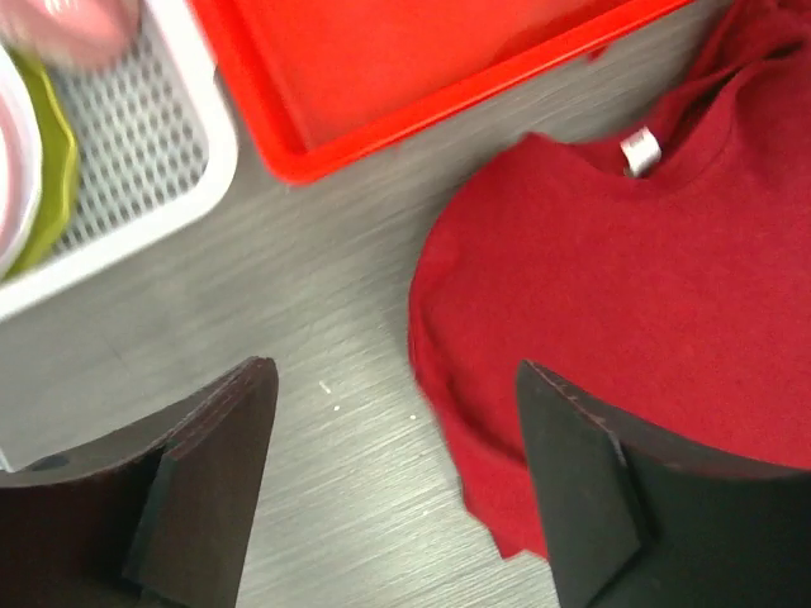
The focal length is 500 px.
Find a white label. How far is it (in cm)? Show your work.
Pixel: (643, 150)
Endpoints: (627, 161), (657, 141)
Apparent size = √((657 - 627)² + (161 - 141)²) = 36 px
Real size ≈ 2.3 cm
Depth = focal length · real size / apparent size = 500 · 2.3 / 36 = 31.9 cm
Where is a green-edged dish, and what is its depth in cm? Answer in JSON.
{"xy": [55, 152], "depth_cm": 31.3}
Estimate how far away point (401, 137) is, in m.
0.274
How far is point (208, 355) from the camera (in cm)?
35.9
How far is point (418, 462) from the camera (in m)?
0.363
